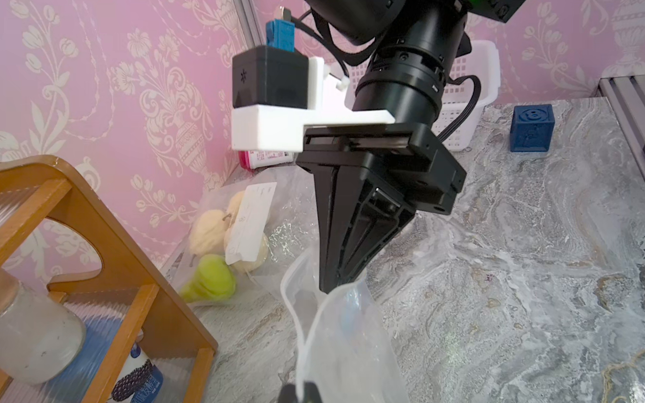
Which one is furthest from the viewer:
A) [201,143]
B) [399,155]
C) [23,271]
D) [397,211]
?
[201,143]

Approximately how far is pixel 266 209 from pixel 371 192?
0.290m

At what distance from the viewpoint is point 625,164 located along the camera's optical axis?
0.520 metres

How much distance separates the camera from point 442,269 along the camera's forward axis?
0.461m

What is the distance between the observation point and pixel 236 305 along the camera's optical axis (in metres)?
0.490

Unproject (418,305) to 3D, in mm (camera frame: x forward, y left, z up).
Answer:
(430, -122, -126)

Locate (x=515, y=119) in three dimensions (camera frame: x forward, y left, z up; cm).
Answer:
(57.7, -32.0, 12.6)

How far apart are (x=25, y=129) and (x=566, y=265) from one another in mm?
703

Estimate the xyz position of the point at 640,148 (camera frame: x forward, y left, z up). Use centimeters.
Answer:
(53.8, -48.3, 7.4)

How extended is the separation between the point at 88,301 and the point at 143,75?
378 mm

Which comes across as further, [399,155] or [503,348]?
[503,348]

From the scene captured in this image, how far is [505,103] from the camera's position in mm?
764

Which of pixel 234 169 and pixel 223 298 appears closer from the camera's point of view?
pixel 223 298

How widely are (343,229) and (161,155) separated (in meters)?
0.513

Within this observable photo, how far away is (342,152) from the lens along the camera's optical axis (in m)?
0.212

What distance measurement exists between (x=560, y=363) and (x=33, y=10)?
73.1cm

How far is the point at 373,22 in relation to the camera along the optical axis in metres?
0.209

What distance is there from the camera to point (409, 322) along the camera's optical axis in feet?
1.363

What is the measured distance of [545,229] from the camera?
1.546ft

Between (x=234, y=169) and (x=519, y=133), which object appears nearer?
(x=519, y=133)

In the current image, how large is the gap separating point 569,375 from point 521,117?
38.1 cm

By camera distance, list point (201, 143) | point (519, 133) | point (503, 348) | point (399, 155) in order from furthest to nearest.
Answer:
point (201, 143), point (519, 133), point (503, 348), point (399, 155)

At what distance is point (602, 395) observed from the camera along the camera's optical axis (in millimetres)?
325
